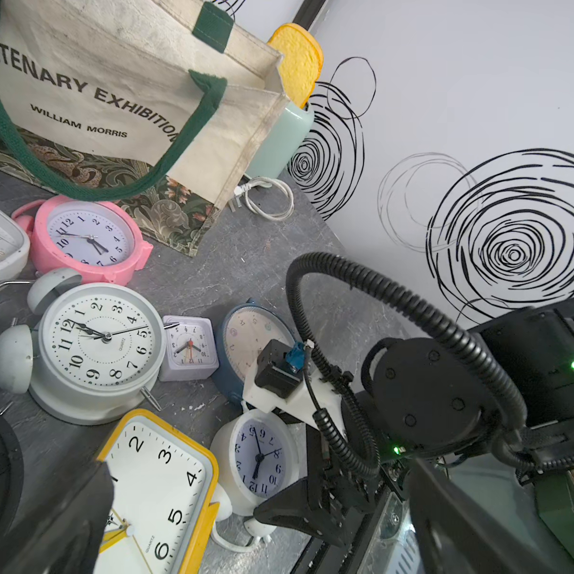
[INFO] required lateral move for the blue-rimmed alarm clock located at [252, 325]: Left.
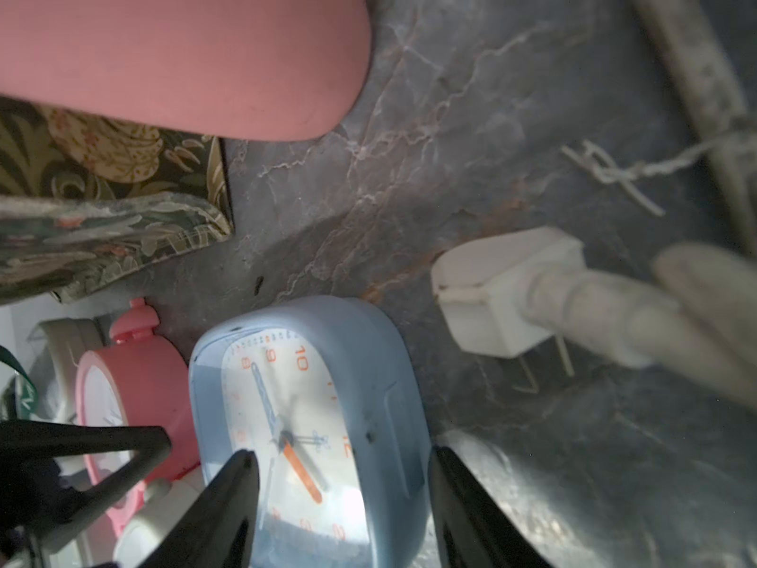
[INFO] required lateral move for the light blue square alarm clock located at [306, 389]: Left.
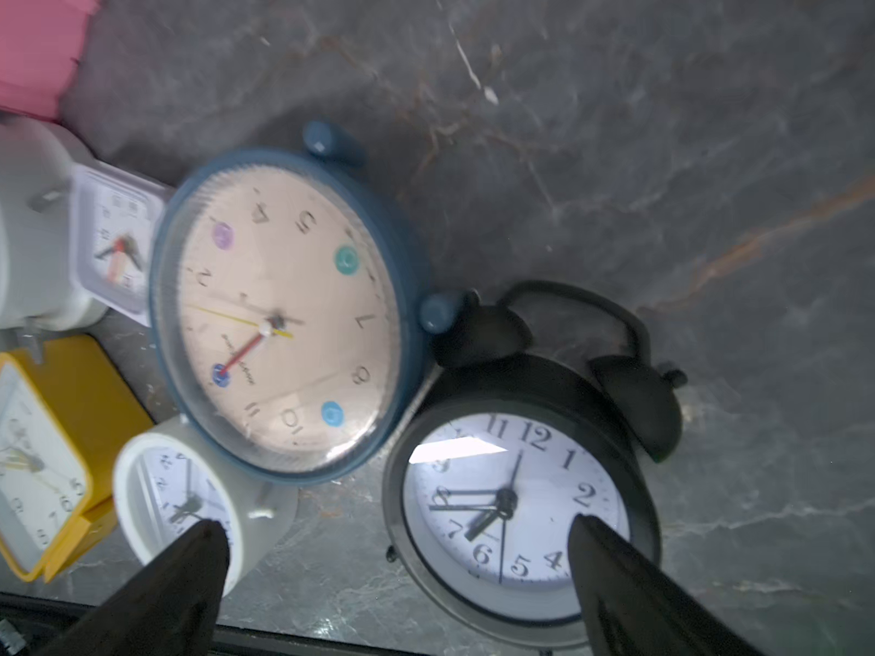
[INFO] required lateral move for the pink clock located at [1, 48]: Left.
